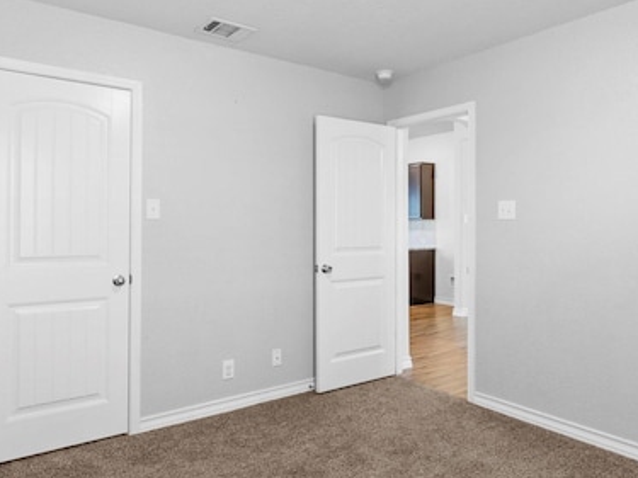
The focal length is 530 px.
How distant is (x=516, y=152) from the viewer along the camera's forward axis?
325cm

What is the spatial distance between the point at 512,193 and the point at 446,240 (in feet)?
14.8

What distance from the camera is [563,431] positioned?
9.96ft

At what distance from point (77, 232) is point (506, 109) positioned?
266cm

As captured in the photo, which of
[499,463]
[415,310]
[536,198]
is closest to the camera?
[499,463]

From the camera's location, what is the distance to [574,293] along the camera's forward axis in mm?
2978

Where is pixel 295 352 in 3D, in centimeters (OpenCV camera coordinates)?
(-16, 81, 383)

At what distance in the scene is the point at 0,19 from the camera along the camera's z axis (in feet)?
8.88

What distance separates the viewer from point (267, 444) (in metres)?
2.96

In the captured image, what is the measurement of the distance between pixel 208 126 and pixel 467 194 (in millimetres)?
1838

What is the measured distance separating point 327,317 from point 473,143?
160cm

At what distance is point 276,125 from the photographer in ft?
12.1

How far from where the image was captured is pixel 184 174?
3301 millimetres

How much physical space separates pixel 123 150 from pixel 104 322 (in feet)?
3.22

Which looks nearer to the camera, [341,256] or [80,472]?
[80,472]

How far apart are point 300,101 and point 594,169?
2006 millimetres

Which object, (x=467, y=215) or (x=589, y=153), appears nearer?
(x=589, y=153)

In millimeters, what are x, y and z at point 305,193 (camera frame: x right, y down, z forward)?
(-93, -338, 3842)

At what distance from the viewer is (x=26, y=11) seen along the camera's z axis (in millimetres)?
2770

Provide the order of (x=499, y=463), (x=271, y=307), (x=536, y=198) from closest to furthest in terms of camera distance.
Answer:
1. (x=499, y=463)
2. (x=536, y=198)
3. (x=271, y=307)

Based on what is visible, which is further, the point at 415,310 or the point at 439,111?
the point at 415,310

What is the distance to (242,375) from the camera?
3585 millimetres

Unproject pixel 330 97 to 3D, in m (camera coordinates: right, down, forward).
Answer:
(0.10, -1.07, 3.96)
